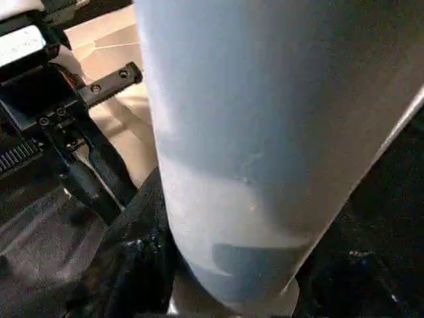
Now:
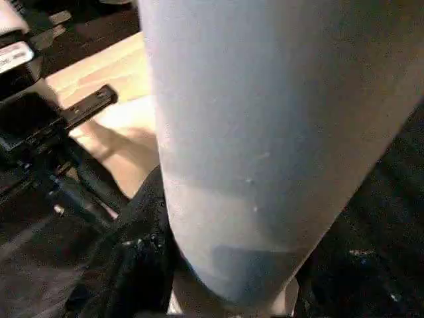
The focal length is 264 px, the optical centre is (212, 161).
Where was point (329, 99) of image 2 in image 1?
on the gripper
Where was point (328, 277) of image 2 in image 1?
on the gripper
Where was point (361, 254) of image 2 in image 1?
on the gripper
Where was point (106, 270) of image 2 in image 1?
on the gripper
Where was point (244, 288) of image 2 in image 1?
on the gripper
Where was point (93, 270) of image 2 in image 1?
on the gripper
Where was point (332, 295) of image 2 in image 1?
on the gripper
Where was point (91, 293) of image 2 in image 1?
on the gripper
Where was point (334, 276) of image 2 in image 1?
on the gripper
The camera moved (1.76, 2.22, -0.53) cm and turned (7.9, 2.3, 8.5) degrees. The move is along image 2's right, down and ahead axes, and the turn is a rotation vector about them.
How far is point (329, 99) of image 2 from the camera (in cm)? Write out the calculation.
Same point in image 1: it moves with the camera, so can't triangulate
Depth by eye ≈ 3.9 cm
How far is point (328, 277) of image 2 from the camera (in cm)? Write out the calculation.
Same point in image 1: it moves with the camera, so can't triangulate
Depth by eye ≈ 7.0 cm
